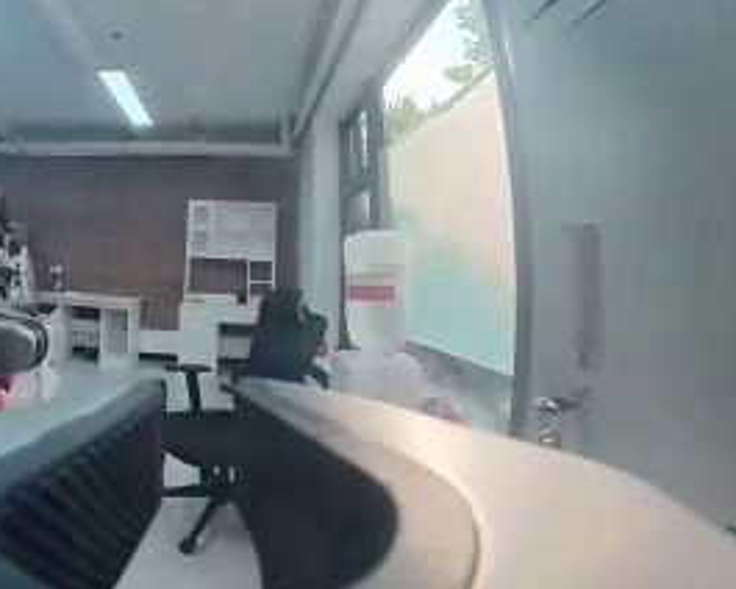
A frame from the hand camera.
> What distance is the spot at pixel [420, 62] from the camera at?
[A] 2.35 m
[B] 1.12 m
[A] 2.35 m
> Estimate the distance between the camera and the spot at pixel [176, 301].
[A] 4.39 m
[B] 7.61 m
[A] 4.39 m
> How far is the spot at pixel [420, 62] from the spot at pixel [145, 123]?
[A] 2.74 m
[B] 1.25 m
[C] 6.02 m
[A] 2.74 m
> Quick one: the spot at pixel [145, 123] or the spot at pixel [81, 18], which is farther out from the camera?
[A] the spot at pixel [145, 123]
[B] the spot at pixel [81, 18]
[A] the spot at pixel [145, 123]
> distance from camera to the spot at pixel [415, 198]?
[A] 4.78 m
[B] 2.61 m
[B] 2.61 m
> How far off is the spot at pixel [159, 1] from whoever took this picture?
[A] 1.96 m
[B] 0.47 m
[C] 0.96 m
[A] 1.96 m
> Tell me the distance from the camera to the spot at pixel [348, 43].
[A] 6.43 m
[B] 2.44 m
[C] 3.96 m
[B] 2.44 m
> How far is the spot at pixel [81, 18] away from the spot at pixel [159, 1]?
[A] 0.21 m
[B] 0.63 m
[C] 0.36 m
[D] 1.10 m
[B] 0.63 m
